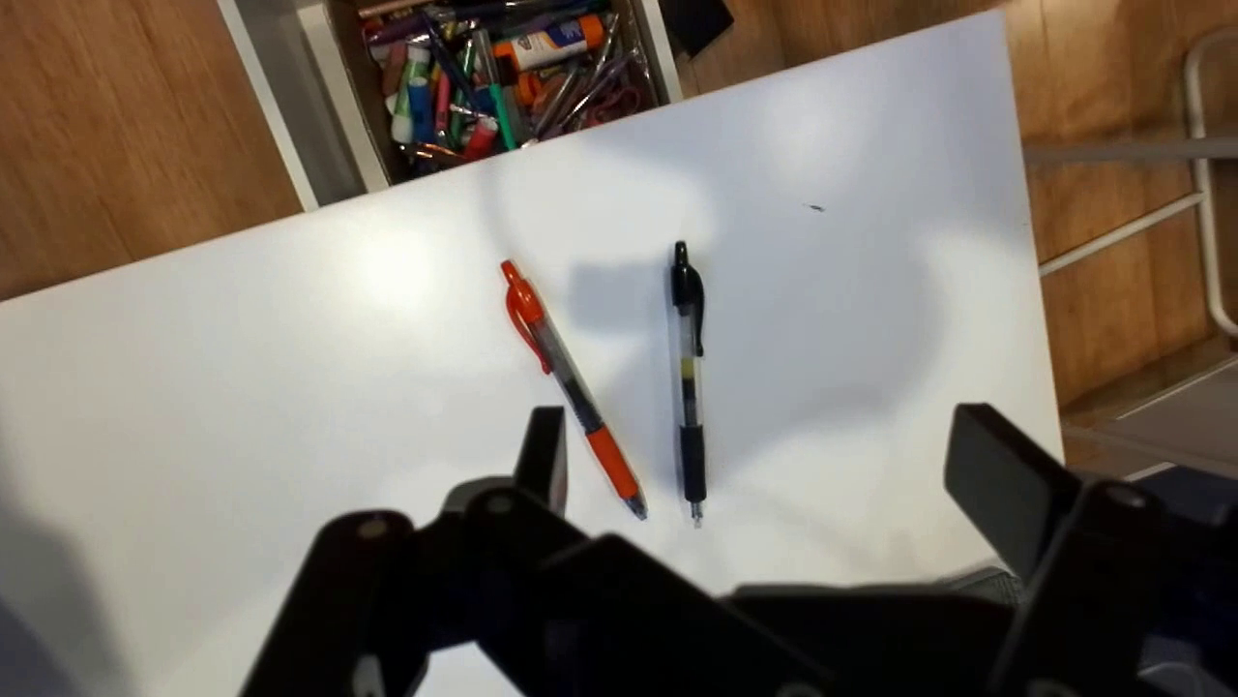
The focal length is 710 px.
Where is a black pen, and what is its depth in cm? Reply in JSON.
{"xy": [685, 279], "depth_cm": 32.2}
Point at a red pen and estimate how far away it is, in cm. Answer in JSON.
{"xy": [526, 311], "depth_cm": 31.6}
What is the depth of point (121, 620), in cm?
33.3
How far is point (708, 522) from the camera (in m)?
0.361
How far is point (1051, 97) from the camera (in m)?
1.075
